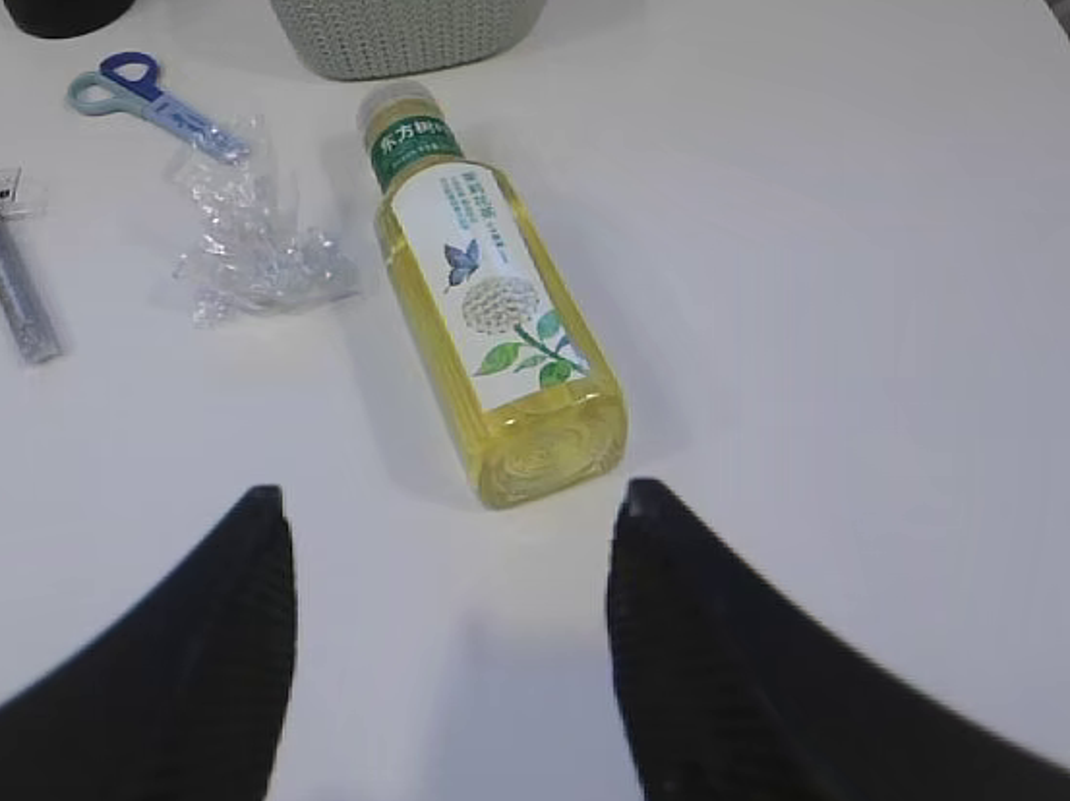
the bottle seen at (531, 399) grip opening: 59 millimetres
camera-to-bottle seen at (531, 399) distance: 318 millimetres
